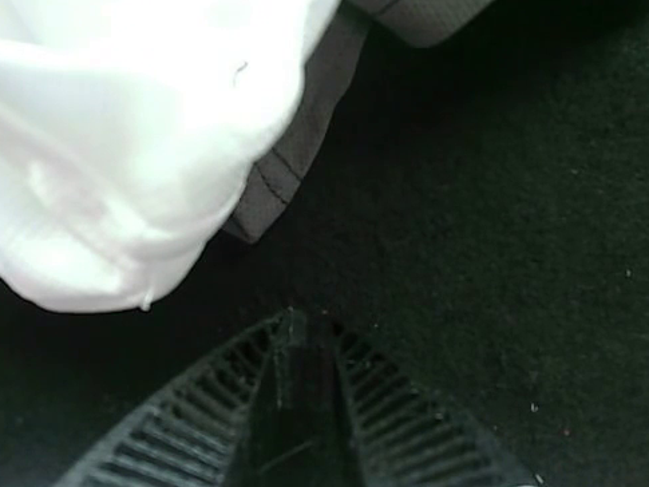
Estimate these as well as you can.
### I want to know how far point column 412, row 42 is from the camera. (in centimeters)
15.2 centimeters

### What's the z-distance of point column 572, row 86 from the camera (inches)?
5.7 inches

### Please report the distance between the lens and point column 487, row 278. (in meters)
0.143 meters

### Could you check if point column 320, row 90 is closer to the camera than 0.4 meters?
yes

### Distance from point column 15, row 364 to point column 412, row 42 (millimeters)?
130 millimeters

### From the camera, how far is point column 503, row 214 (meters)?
0.144 meters

